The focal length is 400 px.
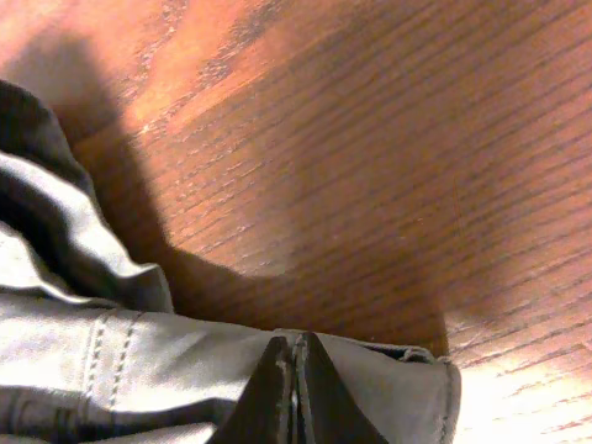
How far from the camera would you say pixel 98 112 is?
0.129 m

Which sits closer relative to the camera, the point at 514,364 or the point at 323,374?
the point at 323,374

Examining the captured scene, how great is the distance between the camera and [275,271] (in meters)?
0.119

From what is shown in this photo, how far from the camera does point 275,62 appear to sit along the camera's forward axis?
0.366ft

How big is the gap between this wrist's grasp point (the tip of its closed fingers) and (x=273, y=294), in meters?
0.029

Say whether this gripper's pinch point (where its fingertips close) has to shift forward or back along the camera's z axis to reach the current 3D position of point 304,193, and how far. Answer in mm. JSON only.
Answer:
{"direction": "forward", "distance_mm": 19}

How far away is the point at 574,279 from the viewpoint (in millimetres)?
98

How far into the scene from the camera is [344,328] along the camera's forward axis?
11.5 cm

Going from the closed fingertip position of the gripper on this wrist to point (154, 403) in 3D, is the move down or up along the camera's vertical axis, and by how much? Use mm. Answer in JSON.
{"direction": "down", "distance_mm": 19}

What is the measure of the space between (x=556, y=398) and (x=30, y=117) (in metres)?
0.171

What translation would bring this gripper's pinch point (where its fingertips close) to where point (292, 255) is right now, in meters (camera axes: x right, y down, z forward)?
(0.000, -0.025, 0.022)

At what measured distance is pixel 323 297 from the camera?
11.6 centimetres

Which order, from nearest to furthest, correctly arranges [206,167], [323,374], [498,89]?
[323,374]
[498,89]
[206,167]

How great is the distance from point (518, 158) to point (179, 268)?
101mm

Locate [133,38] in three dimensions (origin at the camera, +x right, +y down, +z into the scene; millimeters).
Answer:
(-50, -57, 123)

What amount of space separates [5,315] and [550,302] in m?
0.159

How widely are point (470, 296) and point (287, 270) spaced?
5.0 centimetres

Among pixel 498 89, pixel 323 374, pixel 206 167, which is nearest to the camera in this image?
pixel 323 374

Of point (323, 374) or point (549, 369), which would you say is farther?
point (549, 369)

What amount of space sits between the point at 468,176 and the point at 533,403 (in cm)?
6.1

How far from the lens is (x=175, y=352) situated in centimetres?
11.3

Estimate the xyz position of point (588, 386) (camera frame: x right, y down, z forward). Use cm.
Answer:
(7.3, 4.1, 10.0)

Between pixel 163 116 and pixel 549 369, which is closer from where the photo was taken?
pixel 549 369

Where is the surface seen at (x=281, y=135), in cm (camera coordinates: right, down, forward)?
(-0.4, -2.5, 11.4)

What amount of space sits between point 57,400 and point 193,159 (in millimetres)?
88

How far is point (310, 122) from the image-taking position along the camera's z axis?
0.111m

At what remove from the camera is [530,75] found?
3.76 inches
